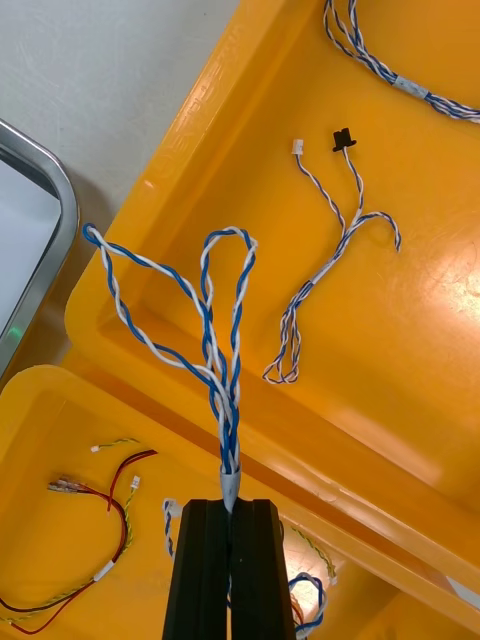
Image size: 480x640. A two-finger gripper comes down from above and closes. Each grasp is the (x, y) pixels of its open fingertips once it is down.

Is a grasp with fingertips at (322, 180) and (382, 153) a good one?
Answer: Yes

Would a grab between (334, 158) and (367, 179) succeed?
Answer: No

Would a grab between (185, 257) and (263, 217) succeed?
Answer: Yes

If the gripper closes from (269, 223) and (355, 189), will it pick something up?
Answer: No

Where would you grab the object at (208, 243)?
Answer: [[182, 277], [261, 194]]

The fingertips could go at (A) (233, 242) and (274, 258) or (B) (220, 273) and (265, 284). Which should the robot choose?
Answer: B

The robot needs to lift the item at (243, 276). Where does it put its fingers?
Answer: [[220, 273], [265, 284]]

